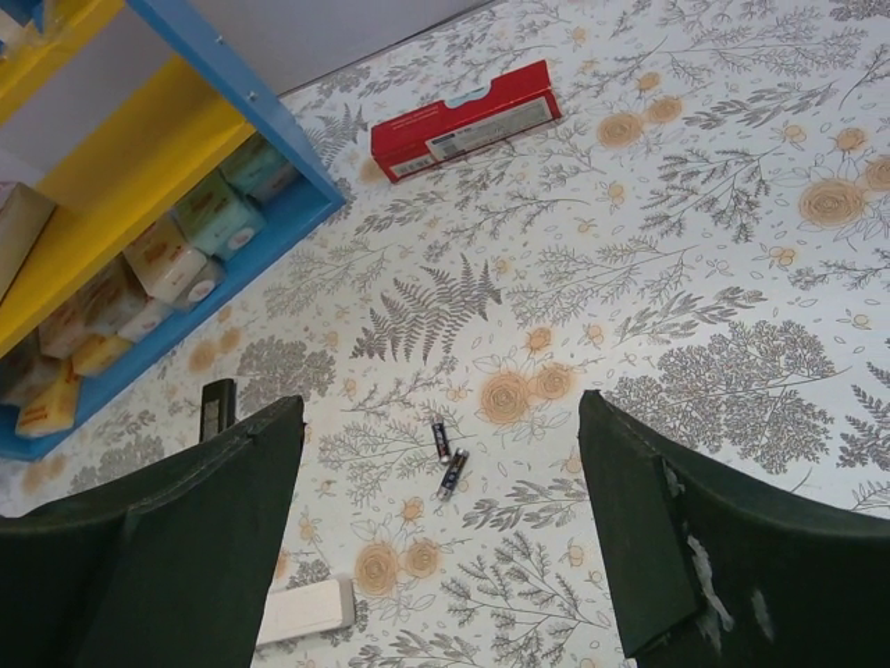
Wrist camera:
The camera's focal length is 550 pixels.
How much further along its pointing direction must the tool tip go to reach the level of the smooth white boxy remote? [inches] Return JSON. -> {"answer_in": 1.3}
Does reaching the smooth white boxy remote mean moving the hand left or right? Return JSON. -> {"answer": "left"}
